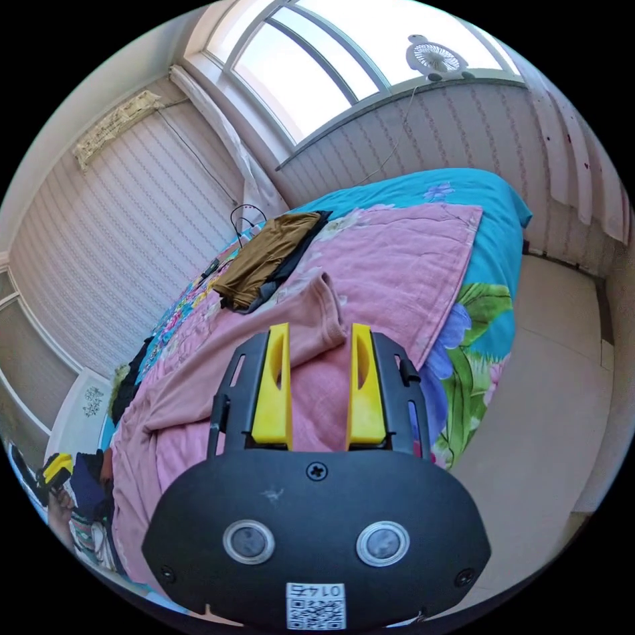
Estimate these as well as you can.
the point at (x=336, y=174)-the point at (x=381, y=274) closer to camera: point at (x=381, y=274)
the point at (x=242, y=193) depth value (m): 1.820
the point at (x=336, y=174) → the point at (x=381, y=274) length (m): 1.587
the point at (x=201, y=421) camera distance (m): 0.284
distance camera to the point at (x=233, y=182) (m): 1.717
the point at (x=259, y=286) depth value (m): 0.464
the point at (x=182, y=321) camera range (m): 0.887
